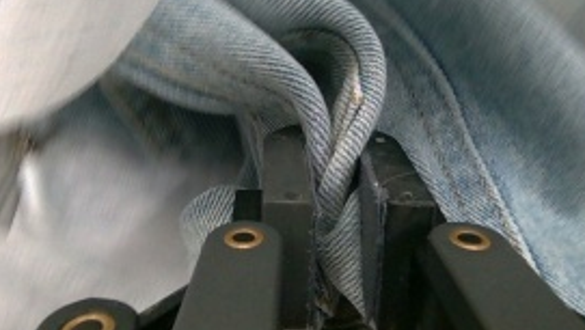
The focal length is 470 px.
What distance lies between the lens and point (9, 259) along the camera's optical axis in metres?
0.132

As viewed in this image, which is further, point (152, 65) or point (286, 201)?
point (152, 65)

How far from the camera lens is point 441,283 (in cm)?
7.0

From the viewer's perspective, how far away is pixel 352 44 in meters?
0.101

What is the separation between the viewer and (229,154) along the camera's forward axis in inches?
6.58

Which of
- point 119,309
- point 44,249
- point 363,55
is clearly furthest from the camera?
point 44,249

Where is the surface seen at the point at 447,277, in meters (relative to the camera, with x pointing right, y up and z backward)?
(0.022, -0.016, -0.068)

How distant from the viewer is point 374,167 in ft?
0.298

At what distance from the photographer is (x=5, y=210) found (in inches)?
5.66

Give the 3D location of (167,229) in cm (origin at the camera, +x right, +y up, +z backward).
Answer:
(-4.0, -2.1, -14.9)

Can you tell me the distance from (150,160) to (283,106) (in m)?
0.076

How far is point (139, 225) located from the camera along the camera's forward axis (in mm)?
149

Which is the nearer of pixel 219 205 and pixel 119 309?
pixel 119 309

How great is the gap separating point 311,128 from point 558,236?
4.00 inches

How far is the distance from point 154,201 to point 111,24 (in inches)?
2.36

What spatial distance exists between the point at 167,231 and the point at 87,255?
24mm

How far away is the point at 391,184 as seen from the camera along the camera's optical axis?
8.5 centimetres

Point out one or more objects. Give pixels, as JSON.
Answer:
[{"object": "denim", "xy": [514, 117]}]
